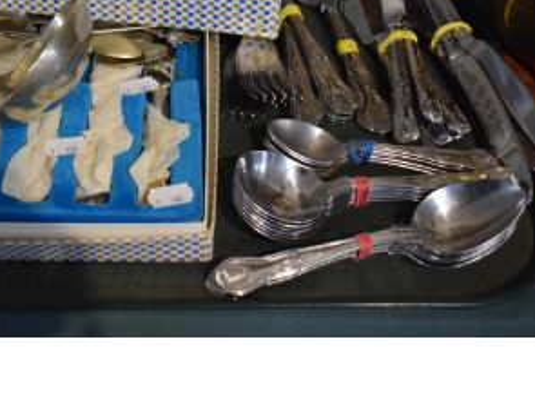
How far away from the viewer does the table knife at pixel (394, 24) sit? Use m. 0.838 m or so.
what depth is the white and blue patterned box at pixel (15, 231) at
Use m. Its depth is about 0.711 m.
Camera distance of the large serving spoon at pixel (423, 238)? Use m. Looks like 0.725 m.
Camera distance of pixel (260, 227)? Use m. It's roughly 0.736 m from the lens.
